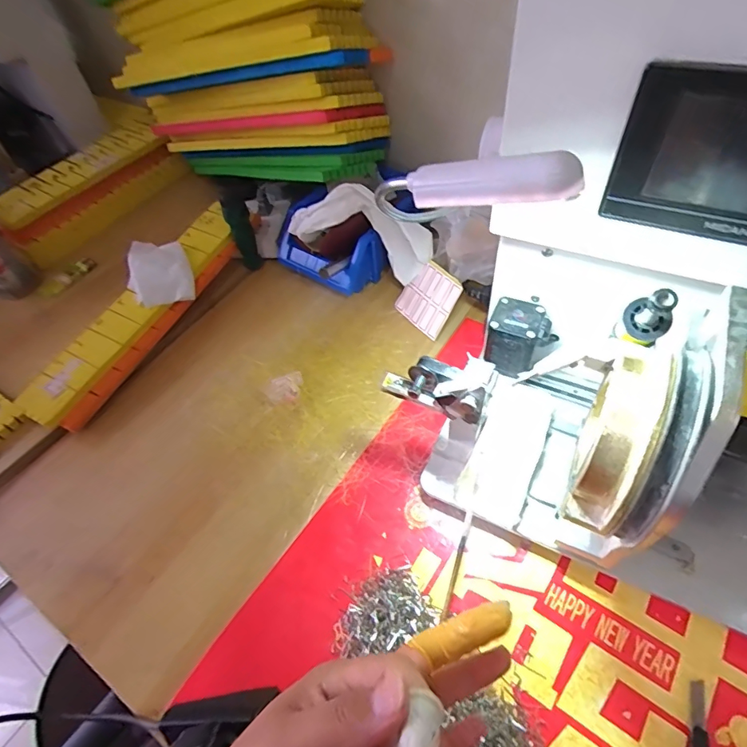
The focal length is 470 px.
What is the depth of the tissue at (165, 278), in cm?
56.1
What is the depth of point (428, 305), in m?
0.53
